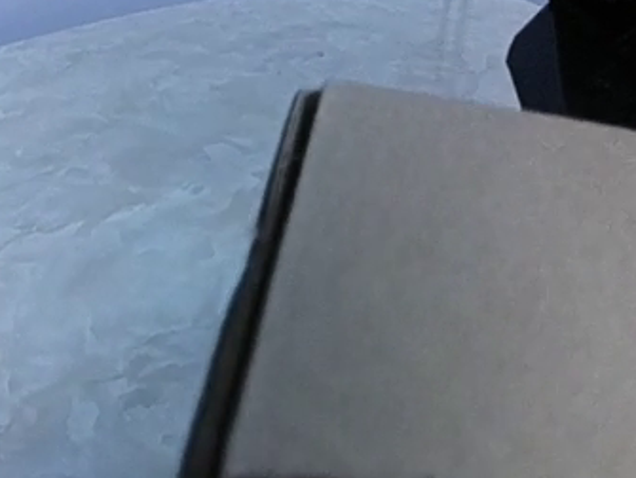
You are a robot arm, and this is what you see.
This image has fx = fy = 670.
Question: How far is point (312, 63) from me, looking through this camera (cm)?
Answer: 36.4

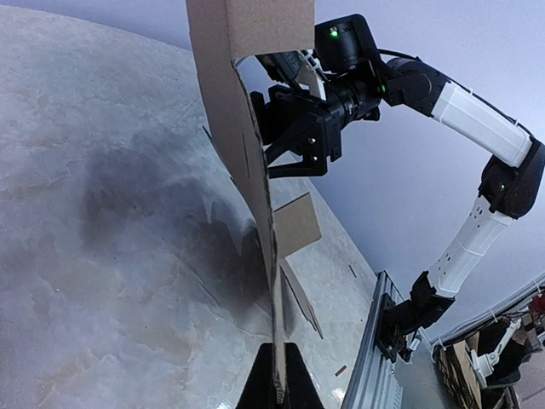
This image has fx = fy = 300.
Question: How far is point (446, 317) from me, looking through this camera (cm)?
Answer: 71.6

